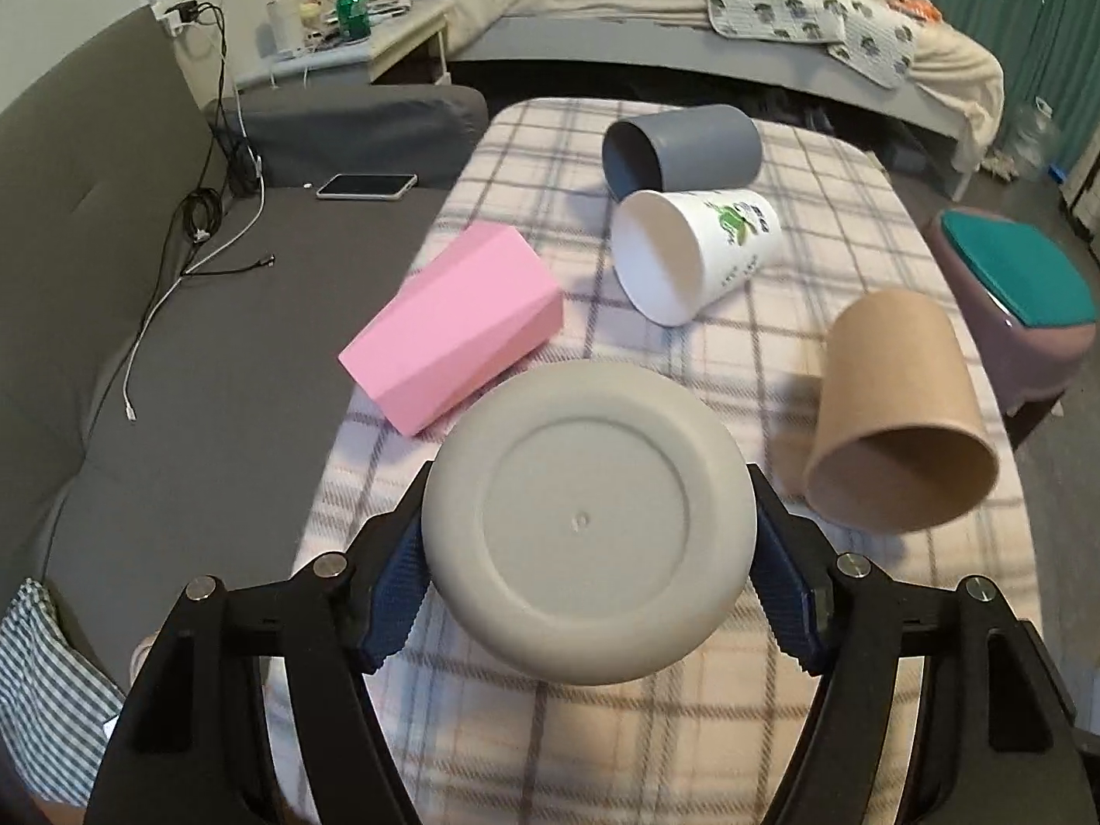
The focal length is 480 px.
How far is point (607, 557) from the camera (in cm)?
7.6
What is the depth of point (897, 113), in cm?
113.7
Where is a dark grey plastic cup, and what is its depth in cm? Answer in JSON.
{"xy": [683, 150], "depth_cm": 27.6}
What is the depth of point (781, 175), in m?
0.375
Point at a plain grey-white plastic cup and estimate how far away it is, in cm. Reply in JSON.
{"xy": [589, 518], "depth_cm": 7.9}
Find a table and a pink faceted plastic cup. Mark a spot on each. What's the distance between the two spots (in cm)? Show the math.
Table: at (840, 220), depth: about 33.9 cm
Pink faceted plastic cup: at (452, 325), depth: about 19.3 cm
Gap across the image: about 27.5 cm
Depth gap = 33.9 - 19.3 = 14.6 cm
Total distance = sqrt(gap across the image^2 + depth gap^2) = sqrt(27.5^2 + 14.6^2) = 31.1 cm
